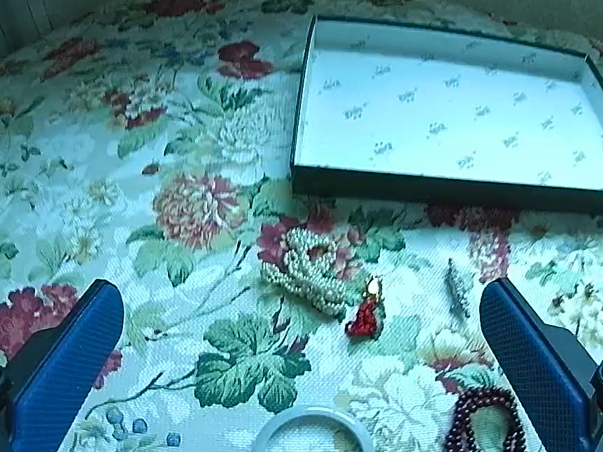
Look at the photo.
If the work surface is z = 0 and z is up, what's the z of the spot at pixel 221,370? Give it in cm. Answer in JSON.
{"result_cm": 0.0}

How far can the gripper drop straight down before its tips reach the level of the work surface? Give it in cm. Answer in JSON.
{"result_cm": 14.5}

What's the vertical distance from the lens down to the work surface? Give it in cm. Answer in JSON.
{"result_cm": 26.7}

